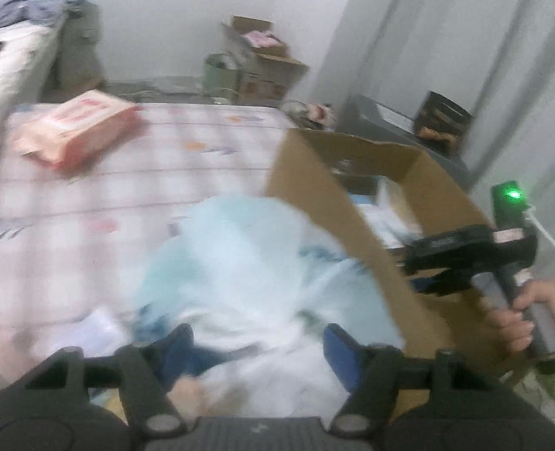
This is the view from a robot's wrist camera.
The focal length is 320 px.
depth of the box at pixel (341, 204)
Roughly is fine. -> 308 millimeters
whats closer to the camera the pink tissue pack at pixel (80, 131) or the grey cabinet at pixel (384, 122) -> the pink tissue pack
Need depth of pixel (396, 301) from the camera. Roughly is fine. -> 250 millimeters
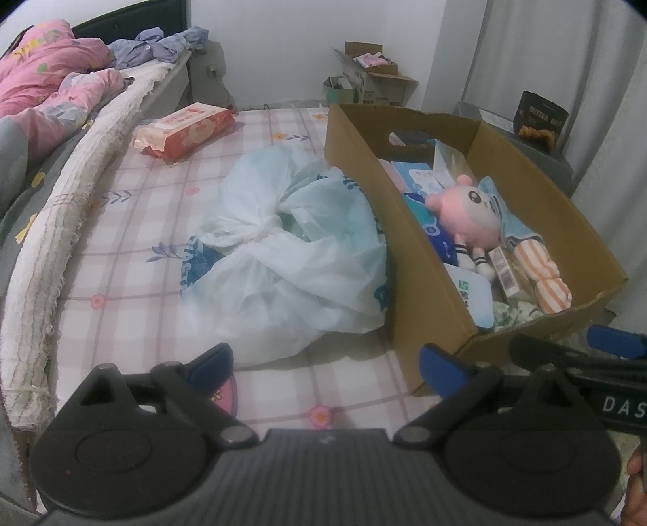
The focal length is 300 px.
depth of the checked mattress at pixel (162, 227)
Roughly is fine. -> 360 millimeters
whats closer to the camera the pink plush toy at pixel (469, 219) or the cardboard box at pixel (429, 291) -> the cardboard box
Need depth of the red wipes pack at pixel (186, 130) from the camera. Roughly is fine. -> 457 millimeters
